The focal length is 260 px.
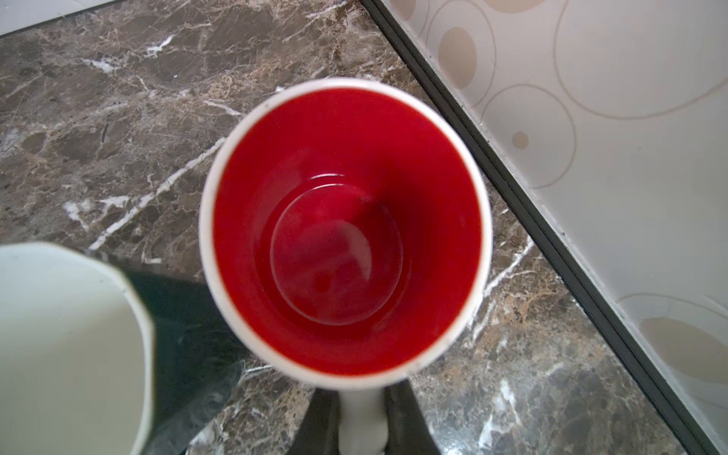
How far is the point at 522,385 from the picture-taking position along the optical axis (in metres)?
0.183

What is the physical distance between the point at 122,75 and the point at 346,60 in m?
0.196

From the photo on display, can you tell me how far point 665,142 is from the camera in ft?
0.559

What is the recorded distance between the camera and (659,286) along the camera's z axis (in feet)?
0.691

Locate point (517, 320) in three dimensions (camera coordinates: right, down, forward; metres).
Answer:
(0.117, 0.068, 0.194)

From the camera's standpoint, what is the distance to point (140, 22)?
0.776 ft

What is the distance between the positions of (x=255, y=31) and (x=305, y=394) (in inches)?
11.75

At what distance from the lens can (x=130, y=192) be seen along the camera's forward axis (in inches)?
7.64

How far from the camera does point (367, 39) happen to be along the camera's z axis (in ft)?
0.835

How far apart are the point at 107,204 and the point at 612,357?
0.397 m

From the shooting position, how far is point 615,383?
188mm

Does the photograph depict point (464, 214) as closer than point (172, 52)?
Yes

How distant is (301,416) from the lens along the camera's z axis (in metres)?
0.166

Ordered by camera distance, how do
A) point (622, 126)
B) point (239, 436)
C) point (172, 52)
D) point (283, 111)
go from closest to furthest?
point (283, 111)
point (239, 436)
point (622, 126)
point (172, 52)

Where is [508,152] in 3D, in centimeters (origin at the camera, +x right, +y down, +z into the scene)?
(15.9, -7.5, 28.0)

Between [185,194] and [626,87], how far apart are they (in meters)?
0.327
